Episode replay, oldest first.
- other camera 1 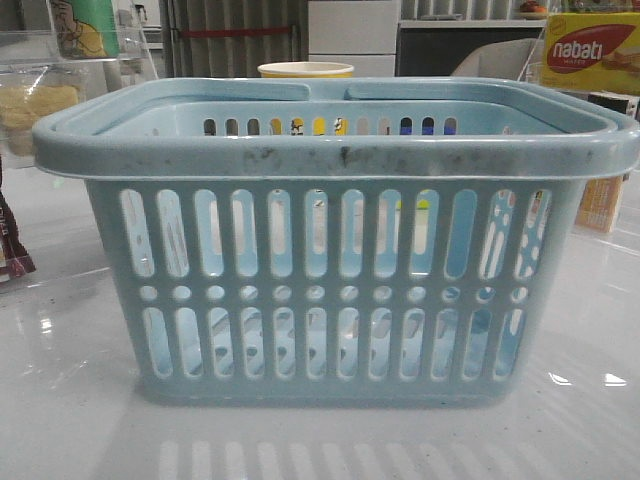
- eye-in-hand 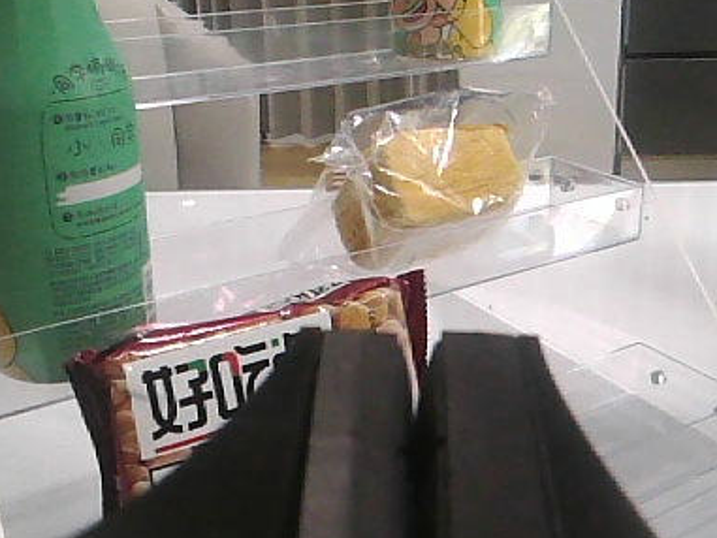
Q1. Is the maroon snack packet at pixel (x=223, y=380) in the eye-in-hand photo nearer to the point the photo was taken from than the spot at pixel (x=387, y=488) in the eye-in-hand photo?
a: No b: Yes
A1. a

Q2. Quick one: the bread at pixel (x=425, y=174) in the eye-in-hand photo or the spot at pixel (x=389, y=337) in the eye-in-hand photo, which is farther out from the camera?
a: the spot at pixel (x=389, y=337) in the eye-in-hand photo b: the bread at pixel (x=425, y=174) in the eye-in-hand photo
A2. b

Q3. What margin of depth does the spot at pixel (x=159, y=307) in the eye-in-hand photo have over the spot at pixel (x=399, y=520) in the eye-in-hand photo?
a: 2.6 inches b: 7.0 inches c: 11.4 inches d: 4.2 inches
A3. c

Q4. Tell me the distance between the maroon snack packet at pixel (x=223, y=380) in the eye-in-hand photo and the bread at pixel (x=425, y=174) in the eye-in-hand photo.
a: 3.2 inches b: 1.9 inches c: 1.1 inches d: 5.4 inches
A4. d

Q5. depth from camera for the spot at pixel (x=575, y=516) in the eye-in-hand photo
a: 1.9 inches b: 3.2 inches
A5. b

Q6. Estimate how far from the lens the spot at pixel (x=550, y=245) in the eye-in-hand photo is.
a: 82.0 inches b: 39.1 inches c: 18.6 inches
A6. c

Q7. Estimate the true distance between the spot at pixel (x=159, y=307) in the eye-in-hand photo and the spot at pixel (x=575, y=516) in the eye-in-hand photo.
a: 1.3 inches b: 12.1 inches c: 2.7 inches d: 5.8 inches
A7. b

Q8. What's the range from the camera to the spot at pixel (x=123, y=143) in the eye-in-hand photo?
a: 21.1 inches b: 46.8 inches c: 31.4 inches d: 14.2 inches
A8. d

